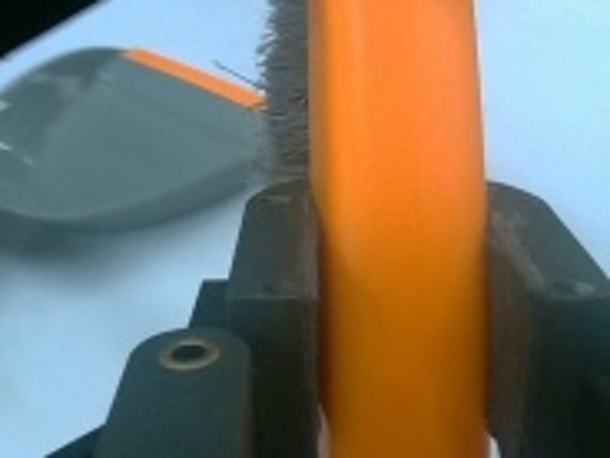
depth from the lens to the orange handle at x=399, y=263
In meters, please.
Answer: About 0.081 meters from the camera.
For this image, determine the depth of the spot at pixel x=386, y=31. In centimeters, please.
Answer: About 8.1 centimeters.
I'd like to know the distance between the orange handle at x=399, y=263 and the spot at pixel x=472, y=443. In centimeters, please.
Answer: ~2.3 centimeters
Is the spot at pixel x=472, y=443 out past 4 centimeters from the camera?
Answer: Yes.
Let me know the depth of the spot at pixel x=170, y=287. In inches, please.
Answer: About 12.9 inches.
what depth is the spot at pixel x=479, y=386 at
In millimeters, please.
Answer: Maybe 84 millimeters.
